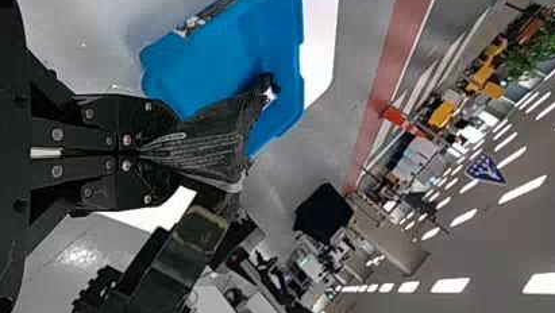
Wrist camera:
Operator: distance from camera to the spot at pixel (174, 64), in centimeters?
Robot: 31.0 cm
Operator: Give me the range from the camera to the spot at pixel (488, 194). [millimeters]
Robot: 5970 mm
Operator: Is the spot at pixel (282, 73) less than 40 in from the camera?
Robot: Yes
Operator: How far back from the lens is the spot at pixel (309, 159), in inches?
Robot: 153.6 in
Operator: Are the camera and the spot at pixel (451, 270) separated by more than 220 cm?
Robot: Yes
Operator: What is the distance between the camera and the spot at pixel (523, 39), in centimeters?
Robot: 781.6 cm
